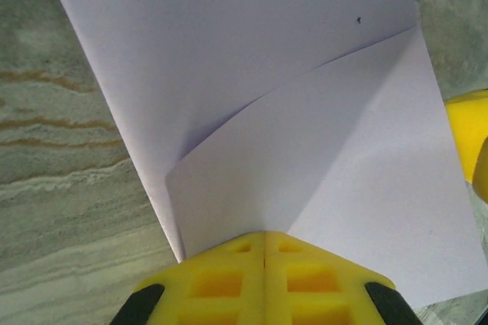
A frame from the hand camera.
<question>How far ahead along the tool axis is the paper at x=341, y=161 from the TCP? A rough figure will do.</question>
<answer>0.02 m in the pointing direction.</answer>
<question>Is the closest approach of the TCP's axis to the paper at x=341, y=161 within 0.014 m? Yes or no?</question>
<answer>No</answer>
